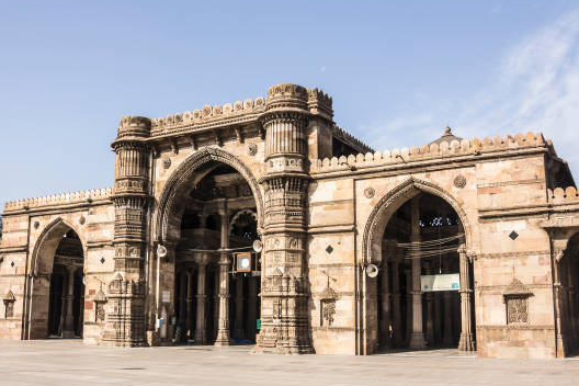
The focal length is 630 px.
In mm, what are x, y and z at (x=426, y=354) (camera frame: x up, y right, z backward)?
(-6202, 5235, -24223)

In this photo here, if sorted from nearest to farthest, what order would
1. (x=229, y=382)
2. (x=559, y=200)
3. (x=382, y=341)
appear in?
(x=229, y=382) < (x=559, y=200) < (x=382, y=341)

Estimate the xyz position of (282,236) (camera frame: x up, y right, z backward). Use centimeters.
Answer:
(-177, -29, -2578)

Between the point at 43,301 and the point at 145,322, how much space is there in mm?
10005

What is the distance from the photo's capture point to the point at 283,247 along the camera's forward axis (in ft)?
84.1

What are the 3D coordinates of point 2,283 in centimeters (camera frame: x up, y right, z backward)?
(-535, -1696, -3749)

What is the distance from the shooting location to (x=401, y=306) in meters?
33.8

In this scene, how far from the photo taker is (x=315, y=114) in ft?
88.3

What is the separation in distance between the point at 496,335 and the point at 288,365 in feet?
25.2

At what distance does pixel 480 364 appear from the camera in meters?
19.4

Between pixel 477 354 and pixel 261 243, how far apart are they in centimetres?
1018

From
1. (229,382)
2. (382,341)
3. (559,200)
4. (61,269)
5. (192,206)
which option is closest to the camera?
(229,382)

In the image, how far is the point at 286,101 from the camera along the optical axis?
2653 cm

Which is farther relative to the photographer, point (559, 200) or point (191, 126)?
point (191, 126)

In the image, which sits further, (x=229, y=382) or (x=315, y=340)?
(x=315, y=340)

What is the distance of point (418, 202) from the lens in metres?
28.2

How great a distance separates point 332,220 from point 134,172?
10932 mm

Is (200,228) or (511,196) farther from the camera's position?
(200,228)

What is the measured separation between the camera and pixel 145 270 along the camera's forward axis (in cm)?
3085

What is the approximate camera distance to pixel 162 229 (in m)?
31.1

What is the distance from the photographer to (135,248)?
30.7 metres

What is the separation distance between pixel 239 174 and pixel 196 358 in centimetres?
1165

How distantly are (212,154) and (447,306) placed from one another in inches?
540
